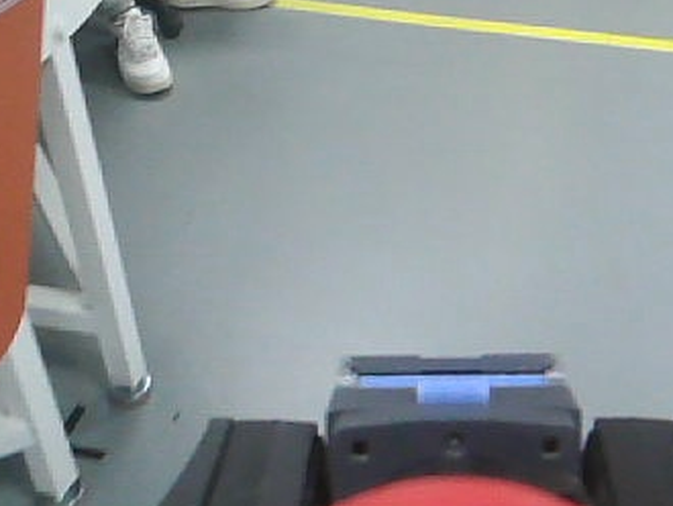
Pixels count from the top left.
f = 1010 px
Q: I wonder if the point at (217, 488) is further away from the camera than the point at (351, 66). Write 1 for yes and 0 for no.
A: 0
Q: What is the true 3D distance from the point at (217, 488) to the point at (533, 227)? In feet, please.
A: 5.9 feet.
Q: The point at (211, 119) and the point at (533, 227): which is further from the camera?
A: The point at (211, 119).
